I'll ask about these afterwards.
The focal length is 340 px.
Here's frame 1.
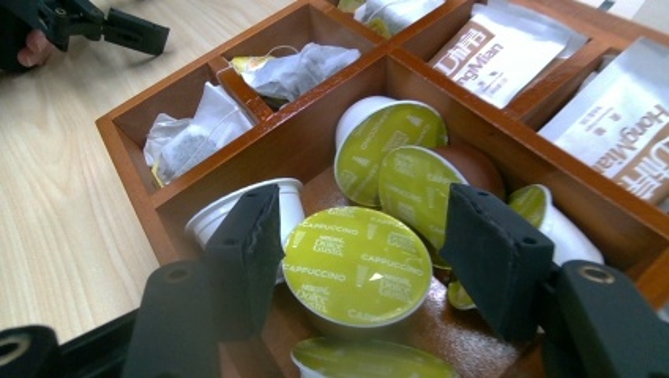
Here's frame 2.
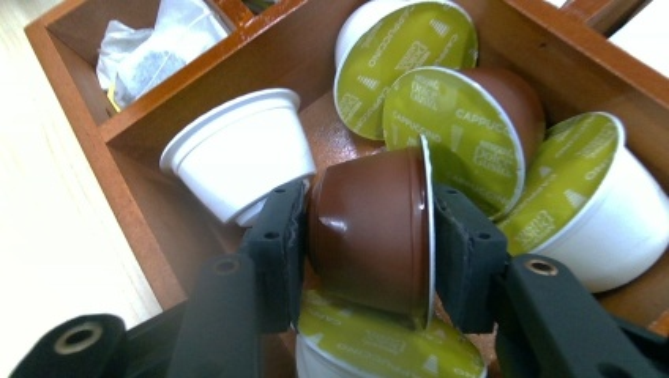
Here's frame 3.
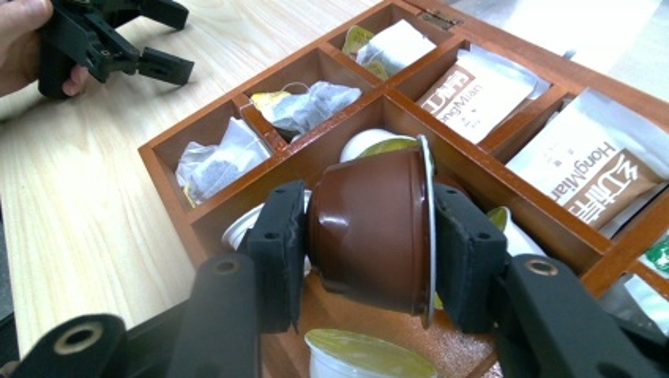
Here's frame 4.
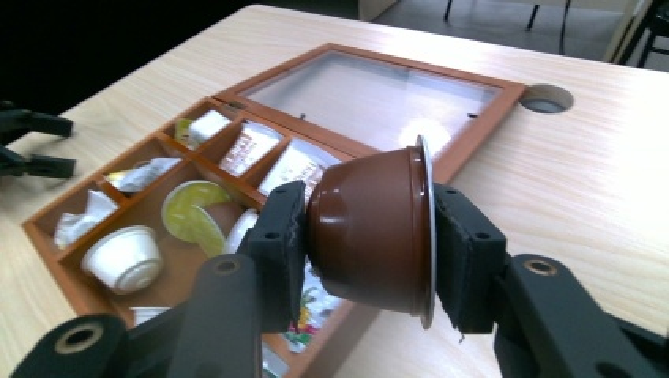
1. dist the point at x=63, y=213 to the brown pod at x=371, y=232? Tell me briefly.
About 0.315 m apart.
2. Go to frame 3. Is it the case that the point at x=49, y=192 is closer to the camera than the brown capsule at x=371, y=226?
no
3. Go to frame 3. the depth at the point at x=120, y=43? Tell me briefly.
I'd say 0.262 m.
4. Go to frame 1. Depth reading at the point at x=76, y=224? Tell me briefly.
Looks like 0.198 m.
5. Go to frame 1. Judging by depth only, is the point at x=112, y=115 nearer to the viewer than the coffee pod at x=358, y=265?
no
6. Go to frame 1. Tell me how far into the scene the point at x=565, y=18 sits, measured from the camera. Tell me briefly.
About 0.150 m.
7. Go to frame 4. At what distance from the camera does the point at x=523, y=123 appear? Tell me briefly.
It's roughly 0.321 m from the lens.
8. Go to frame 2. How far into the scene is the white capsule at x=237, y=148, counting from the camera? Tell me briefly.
Approximately 0.103 m.
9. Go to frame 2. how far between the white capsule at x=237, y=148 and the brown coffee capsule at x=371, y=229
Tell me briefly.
Looks like 0.051 m.
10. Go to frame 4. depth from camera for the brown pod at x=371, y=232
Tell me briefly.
Close to 0.084 m.
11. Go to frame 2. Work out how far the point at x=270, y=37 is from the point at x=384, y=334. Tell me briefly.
Around 0.097 m, point to point.
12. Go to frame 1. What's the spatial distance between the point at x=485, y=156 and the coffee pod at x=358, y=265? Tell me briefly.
I'd say 0.068 m.
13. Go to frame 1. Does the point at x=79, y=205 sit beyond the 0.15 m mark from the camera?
yes
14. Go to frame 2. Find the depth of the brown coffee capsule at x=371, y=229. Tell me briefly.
The depth is 0.074 m.
